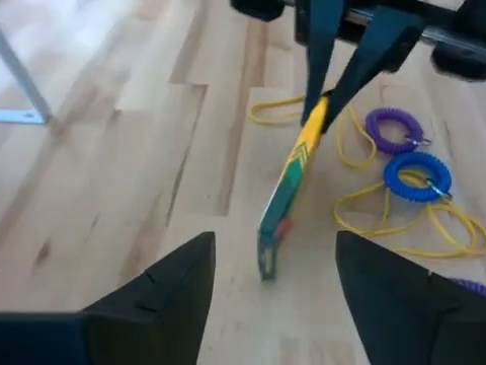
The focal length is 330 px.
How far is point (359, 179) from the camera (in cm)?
26.0
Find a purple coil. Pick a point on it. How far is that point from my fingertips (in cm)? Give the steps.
Where the fingertips would meet: at (278, 243), depth ≈ 11.0 cm
Purple coil: at (385, 115), depth ≈ 29.5 cm
Forward = object depth − fingertip depth = 29.5 − 11.0 = 18.5 cm
Right of the fingertips ≈ 11.4 cm
Down from the fingertips ≈ -8.3 cm
Total distance = √(forward² + right² + down²) = √(18.5² + 11.4² + (-8.3)²) = 23.3 cm
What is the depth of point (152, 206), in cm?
25.1
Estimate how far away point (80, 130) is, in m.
0.30
